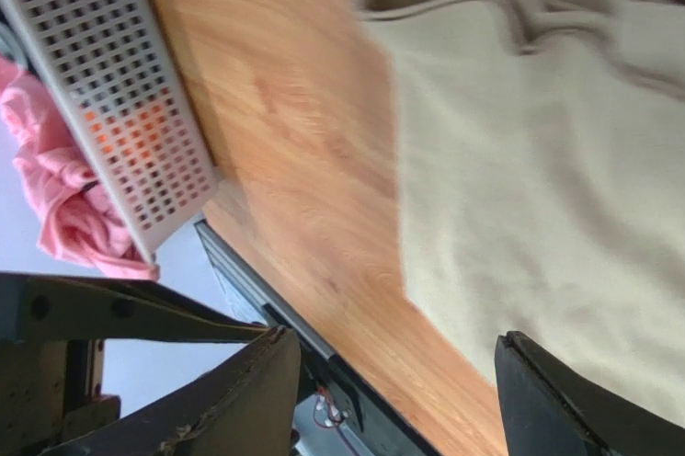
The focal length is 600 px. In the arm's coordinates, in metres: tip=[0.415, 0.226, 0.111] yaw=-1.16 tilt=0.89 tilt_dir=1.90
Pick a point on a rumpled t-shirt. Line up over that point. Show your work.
Rumpled t-shirt: at (672, 214)
Spot straight below the gripper: (634, 176)
Error right in the picture ≈ 0.016 m
Error up in the picture ≈ -0.006 m
Picture right, in the arm's axes = (cos(yaw), sin(yaw)) = (cos(-1.16), sin(-1.16)) = (0.399, -0.917)
Picture up, in the arm's axes = (-sin(yaw), cos(yaw)) = (0.917, 0.399)
Move = error right × picture right + error up × picture up = 0.016 × (0.399, -0.917) + (-0.006) × (0.917, 0.399) = (0.001, -0.017) m
Target = tip + move = (0.415, 0.226) + (0.001, -0.017) = (0.416, 0.209) m
Distance to move = √(0.001² + (-0.017)²) = 0.017 m
Lined up already (within 0.02 m)? 0.017 < 0.02, so yes
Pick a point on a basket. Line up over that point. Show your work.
Basket: at (91, 91)
Spot straight below the gripper: (634, 176)
Error right in the picture ≈ -0.419 m
Error up in the picture ≈ -0.124 m (measured in the arm's xy plane; from this camera angle, the point appears above the landing spot)
Picture right, in the arm's axes = (cos(yaw), sin(yaw)) = (cos(-1.16), sin(-1.16)) = (0.399, -0.917)
Picture up, in the arm's axes = (-sin(yaw), cos(yaw)) = (0.917, 0.399)
Move = error right × picture right + error up × picture up = -0.419 × (0.399, -0.917) + (-0.124) × (0.917, 0.399) = (-0.281, 0.335) m
Target = tip + move = (0.415, 0.226) + (-0.281, 0.335) = (0.134, 0.561) m
Distance to move = √((-0.281)² + 0.335²) = 0.437 m
Lined up already (within 0.02 m)? 0.437 ≥ 0.02, so no
